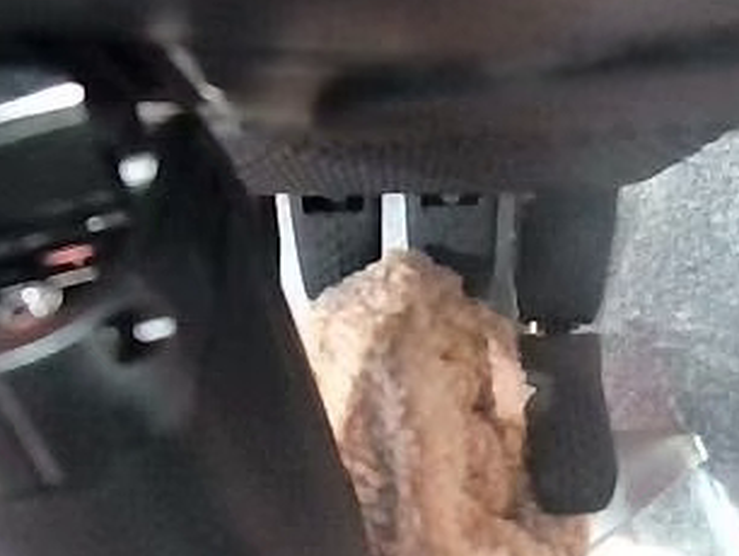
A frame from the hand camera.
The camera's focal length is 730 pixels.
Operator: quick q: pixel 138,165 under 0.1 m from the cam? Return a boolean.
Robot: true
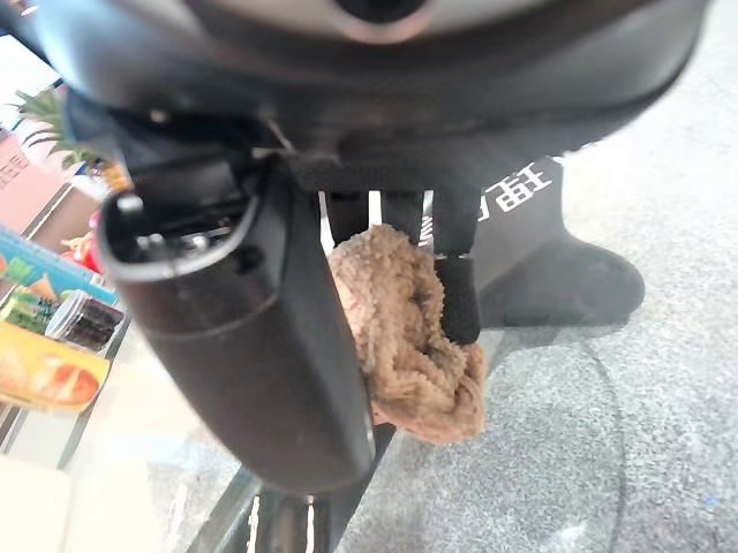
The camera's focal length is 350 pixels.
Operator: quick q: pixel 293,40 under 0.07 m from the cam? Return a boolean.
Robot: true
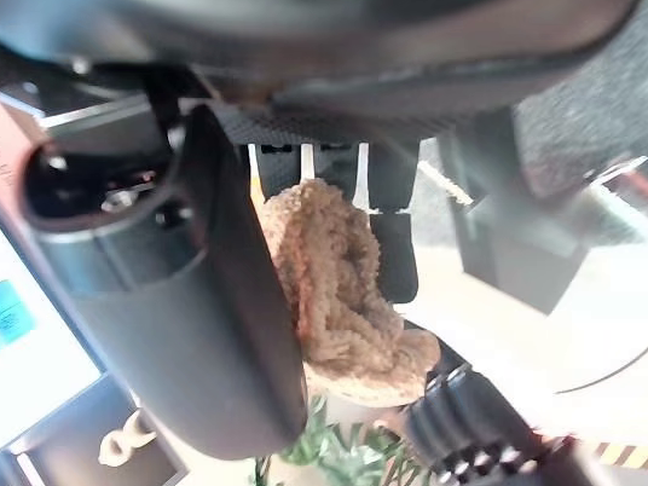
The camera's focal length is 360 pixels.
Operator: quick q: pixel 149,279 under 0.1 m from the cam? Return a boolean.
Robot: true
